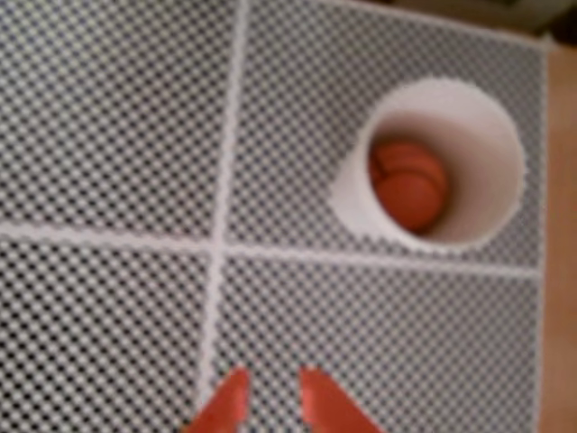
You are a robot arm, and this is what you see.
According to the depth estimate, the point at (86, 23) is 8.5 inches from the camera.
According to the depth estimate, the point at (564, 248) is 11.5 inches from the camera.
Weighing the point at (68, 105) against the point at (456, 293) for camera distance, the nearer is the point at (68, 105).
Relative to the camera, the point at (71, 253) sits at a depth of 8.5 inches.
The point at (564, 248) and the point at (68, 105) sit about 17.0 inches from each other.
